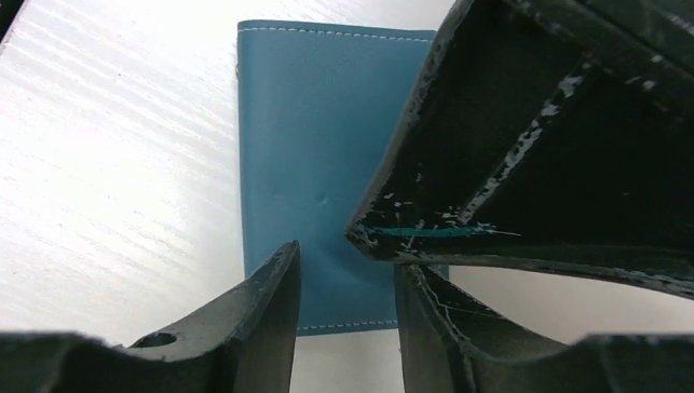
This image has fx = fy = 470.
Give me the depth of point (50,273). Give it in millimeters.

155 millimeters

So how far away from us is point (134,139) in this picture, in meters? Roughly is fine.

0.16 meters

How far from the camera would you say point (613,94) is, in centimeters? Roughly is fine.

8 centimeters

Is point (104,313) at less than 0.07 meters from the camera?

No

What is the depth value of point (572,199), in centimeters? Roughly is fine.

9 centimeters

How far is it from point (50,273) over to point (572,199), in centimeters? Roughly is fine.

16 centimeters

